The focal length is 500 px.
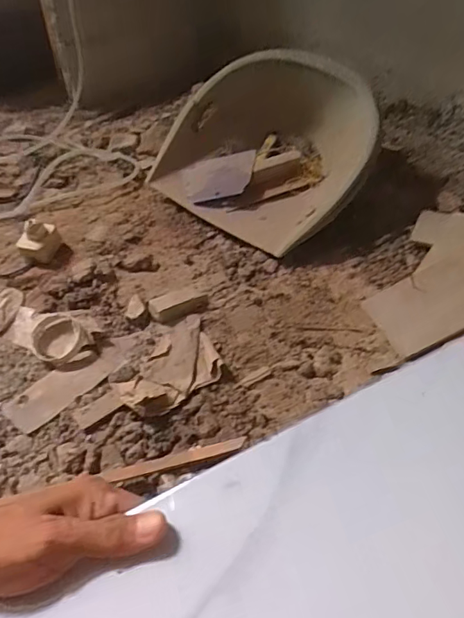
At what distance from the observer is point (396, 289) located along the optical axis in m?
0.871

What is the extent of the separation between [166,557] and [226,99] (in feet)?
3.453

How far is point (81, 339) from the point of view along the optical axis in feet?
2.540

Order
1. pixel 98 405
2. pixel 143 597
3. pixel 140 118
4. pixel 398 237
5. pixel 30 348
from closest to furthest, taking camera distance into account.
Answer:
pixel 143 597
pixel 98 405
pixel 30 348
pixel 398 237
pixel 140 118

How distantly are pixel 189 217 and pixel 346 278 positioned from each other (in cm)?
36.5

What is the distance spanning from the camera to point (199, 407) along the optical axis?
696mm

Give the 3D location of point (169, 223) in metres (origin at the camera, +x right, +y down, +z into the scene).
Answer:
(-0.132, -0.181, 1.054)

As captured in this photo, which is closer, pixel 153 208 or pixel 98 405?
pixel 98 405

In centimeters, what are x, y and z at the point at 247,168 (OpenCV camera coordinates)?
(3.5, -31.7, 111.2)

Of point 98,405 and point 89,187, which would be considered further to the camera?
point 89,187

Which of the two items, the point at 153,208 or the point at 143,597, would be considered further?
the point at 153,208

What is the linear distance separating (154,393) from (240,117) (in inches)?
29.37

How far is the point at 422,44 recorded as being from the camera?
4.118 ft

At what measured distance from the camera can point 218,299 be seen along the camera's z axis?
87.9cm

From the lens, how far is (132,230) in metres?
1.033

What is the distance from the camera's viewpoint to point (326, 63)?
1.139 meters

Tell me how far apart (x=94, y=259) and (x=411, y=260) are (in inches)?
23.76

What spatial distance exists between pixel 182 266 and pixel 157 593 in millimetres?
705

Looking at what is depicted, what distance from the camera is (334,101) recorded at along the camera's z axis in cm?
117.6

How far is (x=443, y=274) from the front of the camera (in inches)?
33.91

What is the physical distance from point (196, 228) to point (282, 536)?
0.822 meters

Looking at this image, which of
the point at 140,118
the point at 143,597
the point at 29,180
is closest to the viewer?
the point at 143,597

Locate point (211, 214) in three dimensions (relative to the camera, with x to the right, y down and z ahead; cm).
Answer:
(-4.4, -20.2, 106.2)
